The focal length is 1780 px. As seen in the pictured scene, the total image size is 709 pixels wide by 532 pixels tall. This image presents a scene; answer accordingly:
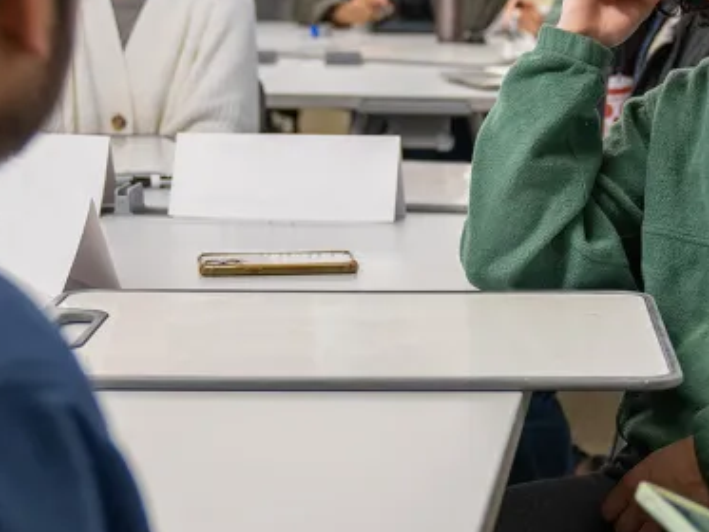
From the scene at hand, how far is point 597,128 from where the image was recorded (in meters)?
2.05

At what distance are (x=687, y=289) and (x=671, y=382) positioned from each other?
15.3 inches

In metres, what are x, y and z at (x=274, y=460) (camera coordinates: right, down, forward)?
(-0.06, 0.15, 1.37)

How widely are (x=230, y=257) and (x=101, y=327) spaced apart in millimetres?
439

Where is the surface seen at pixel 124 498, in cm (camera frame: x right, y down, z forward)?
(-10, 11, 83)

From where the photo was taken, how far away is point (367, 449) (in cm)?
139

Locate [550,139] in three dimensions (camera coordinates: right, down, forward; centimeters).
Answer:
(22, -14, 201)

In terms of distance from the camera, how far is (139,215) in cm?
259

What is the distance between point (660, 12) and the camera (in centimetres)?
259

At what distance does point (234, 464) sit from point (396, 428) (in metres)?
0.16

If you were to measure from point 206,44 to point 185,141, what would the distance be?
758mm

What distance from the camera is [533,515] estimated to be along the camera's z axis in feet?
6.11

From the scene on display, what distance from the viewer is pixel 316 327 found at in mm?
1782

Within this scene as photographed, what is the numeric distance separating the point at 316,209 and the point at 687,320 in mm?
740

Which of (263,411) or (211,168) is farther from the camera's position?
(211,168)

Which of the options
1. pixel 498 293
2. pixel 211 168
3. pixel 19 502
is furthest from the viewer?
pixel 211 168

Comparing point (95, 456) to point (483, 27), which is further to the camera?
point (483, 27)

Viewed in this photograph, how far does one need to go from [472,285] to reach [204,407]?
0.64m

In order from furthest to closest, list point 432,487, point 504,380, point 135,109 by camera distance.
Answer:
1. point 135,109
2. point 504,380
3. point 432,487

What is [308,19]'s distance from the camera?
5.67 m

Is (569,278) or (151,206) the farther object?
(151,206)

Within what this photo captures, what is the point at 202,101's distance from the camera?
10.7 ft

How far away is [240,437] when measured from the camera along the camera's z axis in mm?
1425
